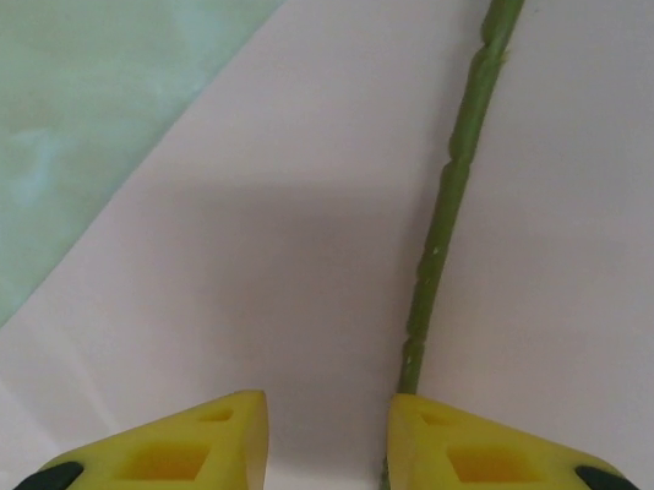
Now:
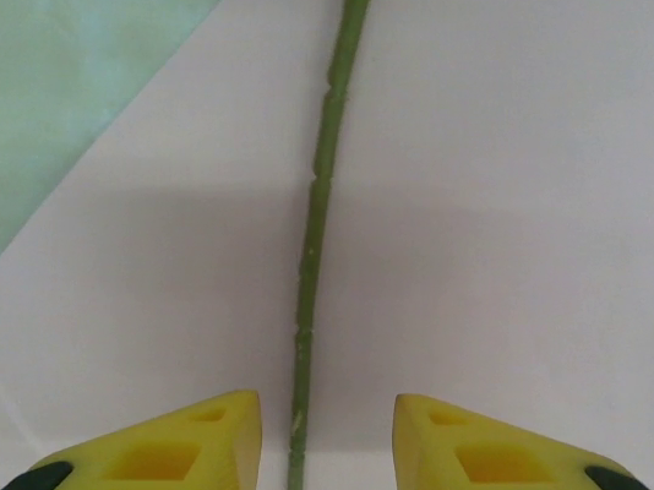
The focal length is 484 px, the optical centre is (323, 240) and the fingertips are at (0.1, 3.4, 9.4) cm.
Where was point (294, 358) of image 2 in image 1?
[400, 372]
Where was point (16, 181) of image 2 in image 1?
[103, 152]
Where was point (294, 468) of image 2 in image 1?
out of view
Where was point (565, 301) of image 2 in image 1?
out of view
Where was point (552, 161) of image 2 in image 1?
out of view
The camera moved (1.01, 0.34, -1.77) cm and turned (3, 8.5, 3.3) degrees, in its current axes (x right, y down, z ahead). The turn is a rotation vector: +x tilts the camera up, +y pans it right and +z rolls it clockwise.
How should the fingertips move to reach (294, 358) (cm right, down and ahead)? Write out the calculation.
Same point in image 1: (400, 372)
Lens distortion: small
With the camera's turn undone = (400, 372) rotated by (-3, -8.5, -3.3) degrees = (336, 395)
Parallax in x = 336 − 294 = 42 px
Pixels from centre = 336 − 323 = 13 px
Depth = (focal length × move right − pixels from centre × move ahead) / parallax = (484 × 1.01 − 13 × (-1.77)) / 42 = (488.84 − (-23.01)) / 42 = 511.85 / 42 = 12.2 cm
Right of the camera = (x − centre x) × depth / focal length = (294 − 323) × 12.2 / 484 = -0.7 cm
Down from the camera = (y − centre y) × depth / focal length = (358 − 240) × 12.2 / 484 = 3.0 cm
From the fingertips = (right, down, depth) − fingertips = (-0.7, 3.0, 12.2) − (0.1, 3.4, 9.4) = (-0.8, -0.4, 2.8) cm
Between the fingers? no
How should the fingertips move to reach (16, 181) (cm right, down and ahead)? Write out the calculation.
Same point in image 1: (103, 152)
Lens distortion: small, but there's too little parallax to triangulate reliably
Estimated depth ≈ 10.1 cm
Right of the camera = (x − centre x) × depth / focal length = (16 − 323) × 10.1 / 484 = -6.4 cm
Down from the camera = (y − centre y) × depth / focal length = (181 − 240) × 10.1 / 484 = -1.2 cm
From the fingertips = (right, down, depth) − fingertips = (-6.4, -1.2, 10.1) − (0.1, 3.4, 9.4) = (-6.5, -4.6, 0.7) cm
Between the fingers? no
